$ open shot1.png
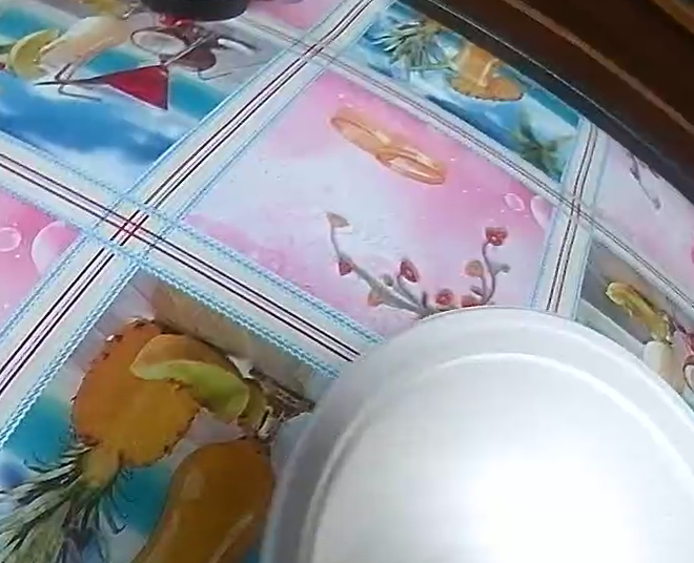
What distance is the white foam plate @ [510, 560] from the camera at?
16.2 centimeters.

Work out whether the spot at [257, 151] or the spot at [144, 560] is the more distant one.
The spot at [257, 151] is the more distant one.

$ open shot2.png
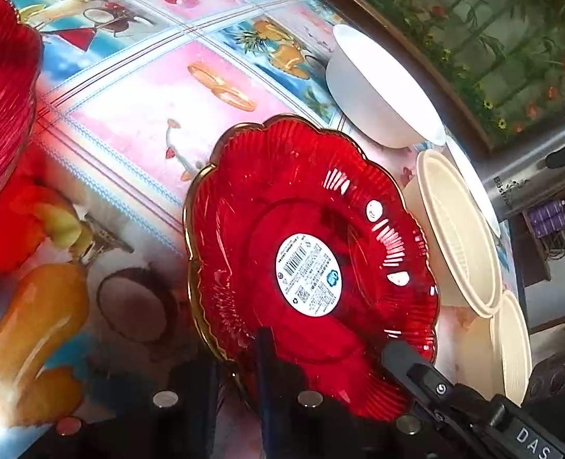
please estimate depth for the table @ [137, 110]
Approximately 14.9 centimeters.

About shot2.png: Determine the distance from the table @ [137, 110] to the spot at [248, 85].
9.2 centimeters

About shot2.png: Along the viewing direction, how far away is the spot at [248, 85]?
Roughly 21.4 centimeters from the viewpoint.

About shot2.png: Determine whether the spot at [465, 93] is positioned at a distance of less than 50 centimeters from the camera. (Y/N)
N

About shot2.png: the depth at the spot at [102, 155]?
Maybe 12.7 centimeters.

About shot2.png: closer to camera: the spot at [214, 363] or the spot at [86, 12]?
The spot at [214, 363] sits closer.

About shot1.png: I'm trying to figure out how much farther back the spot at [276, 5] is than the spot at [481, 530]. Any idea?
Estimated 15.6 centimeters.

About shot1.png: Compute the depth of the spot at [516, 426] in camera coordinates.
I'd say 16.6 centimeters.

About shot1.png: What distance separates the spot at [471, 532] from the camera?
16.0 centimeters.

